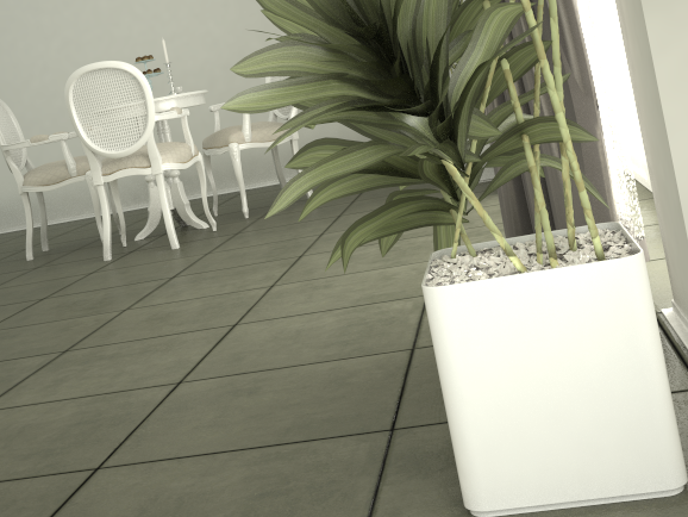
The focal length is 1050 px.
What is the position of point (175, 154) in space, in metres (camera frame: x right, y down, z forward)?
(-0.93, -0.57, 5.76)

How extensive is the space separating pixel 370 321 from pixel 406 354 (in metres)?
0.44

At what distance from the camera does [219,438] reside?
89.7 inches

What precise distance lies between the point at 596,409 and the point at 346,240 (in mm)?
453

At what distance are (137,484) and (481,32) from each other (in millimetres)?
1101

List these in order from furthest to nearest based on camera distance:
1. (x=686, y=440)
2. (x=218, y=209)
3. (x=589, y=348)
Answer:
1. (x=218, y=209)
2. (x=686, y=440)
3. (x=589, y=348)

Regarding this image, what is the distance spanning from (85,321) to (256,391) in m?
1.60

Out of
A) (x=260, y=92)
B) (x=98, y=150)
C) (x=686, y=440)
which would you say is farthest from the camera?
(x=98, y=150)

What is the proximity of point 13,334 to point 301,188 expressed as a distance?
2.74 m

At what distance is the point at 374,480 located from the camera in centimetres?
189

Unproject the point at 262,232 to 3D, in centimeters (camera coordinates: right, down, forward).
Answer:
(-44, -14, 565)

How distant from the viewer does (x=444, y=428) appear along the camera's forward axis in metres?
2.09

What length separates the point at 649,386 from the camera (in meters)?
1.59

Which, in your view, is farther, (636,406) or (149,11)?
(149,11)

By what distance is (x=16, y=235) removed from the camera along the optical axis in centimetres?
868

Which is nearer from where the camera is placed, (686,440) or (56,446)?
(686,440)

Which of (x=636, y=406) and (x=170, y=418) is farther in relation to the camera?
(x=170, y=418)

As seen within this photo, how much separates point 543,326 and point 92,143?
441cm

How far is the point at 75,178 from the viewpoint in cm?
638

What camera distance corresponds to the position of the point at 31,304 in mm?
4675

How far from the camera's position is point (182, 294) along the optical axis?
416cm

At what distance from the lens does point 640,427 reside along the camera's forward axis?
160cm

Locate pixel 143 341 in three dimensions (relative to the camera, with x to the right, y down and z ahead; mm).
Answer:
(-643, 262, 3422)
